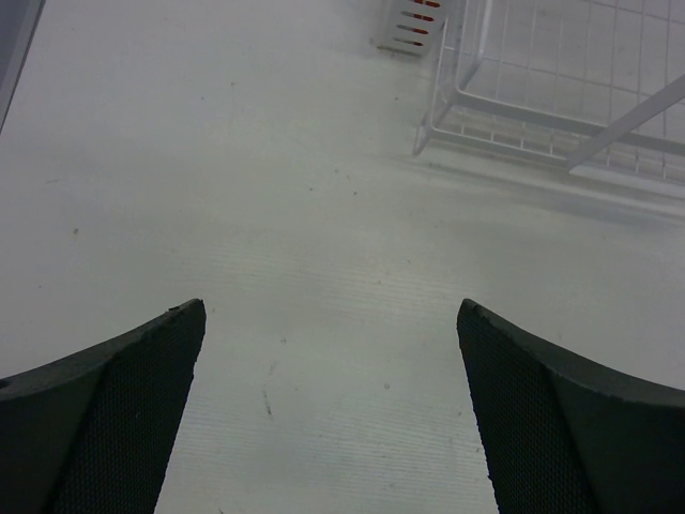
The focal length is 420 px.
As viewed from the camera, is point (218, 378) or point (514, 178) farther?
point (514, 178)

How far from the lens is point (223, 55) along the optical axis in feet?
1.241

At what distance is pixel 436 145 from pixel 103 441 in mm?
354

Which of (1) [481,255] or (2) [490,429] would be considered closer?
(2) [490,429]

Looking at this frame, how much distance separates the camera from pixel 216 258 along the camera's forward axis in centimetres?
34.4

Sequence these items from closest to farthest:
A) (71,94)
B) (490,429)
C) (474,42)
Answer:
(490,429) < (474,42) < (71,94)

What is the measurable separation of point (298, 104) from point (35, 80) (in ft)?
0.740

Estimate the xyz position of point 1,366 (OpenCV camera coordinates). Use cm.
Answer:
(-26.4, 8.1, 31.3)

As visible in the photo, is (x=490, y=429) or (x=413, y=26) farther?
(x=413, y=26)

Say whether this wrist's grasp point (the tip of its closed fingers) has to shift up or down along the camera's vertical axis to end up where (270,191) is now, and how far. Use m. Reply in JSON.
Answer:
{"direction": "up", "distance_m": 0.084}

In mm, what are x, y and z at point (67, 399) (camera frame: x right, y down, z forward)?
(-55, 27, 81)

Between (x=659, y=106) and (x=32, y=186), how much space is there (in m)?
0.455

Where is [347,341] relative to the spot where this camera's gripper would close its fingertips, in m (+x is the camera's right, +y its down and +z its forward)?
(0.006, 0.042, 0.195)

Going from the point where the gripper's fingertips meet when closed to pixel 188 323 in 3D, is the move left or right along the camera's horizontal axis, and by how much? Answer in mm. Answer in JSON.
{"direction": "left", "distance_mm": 45}

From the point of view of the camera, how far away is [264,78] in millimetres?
378

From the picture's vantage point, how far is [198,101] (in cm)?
36.8

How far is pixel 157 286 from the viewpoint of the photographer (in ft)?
1.101

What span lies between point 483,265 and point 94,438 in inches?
13.00

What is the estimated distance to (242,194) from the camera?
1.170ft

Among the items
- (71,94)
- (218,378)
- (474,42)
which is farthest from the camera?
(71,94)

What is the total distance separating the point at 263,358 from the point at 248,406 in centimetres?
3.8

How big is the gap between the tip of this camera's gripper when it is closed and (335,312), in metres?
0.199

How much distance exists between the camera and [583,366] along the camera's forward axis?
0.086m

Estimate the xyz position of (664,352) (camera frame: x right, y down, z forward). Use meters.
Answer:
(0.283, 0.083, 0.371)

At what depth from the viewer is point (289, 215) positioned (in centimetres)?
35.7

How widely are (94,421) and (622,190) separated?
1.487 ft

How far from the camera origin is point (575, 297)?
371 millimetres
